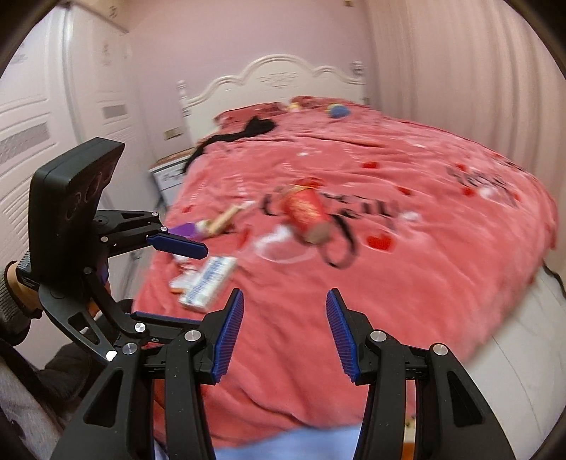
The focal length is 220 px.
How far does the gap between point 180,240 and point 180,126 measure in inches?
81.74

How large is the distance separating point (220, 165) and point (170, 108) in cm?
141.3

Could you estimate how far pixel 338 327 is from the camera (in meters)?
0.098

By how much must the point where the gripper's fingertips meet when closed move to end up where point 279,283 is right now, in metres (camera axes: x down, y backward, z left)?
(0.028, -0.185, 0.005)

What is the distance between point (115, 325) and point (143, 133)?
2.138 meters

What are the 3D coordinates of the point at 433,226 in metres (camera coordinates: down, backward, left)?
(-0.025, -0.346, -0.290)

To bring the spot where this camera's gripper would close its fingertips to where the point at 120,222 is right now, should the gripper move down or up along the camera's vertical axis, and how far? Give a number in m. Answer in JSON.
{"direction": "up", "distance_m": 0.053}

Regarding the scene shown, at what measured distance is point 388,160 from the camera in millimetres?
589

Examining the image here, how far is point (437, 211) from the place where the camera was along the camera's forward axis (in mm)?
372

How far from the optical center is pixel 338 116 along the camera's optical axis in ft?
4.718

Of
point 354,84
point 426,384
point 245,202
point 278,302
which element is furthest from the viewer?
point 354,84

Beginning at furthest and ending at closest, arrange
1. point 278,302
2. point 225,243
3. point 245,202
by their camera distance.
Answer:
point 245,202
point 225,243
point 278,302

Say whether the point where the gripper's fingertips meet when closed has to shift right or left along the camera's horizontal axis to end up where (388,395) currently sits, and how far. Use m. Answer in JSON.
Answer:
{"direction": "right", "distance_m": 0.031}

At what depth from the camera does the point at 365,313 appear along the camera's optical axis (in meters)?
0.246

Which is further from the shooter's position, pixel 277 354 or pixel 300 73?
pixel 300 73

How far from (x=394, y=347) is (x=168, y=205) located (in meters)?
2.067

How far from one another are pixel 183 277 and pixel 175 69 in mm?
2085

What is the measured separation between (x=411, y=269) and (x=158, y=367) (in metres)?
0.320

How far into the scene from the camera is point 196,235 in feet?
1.416

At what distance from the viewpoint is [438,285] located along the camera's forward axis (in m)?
0.250

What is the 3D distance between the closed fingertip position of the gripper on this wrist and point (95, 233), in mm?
162

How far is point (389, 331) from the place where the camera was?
223 mm

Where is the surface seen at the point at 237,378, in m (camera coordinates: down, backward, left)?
(0.171, -0.226, 0.055)

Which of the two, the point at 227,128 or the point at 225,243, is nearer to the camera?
the point at 225,243

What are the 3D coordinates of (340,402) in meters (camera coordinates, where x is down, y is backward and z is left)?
(0.175, -0.182, -0.063)

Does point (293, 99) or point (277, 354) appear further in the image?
point (293, 99)

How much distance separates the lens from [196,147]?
1341 millimetres
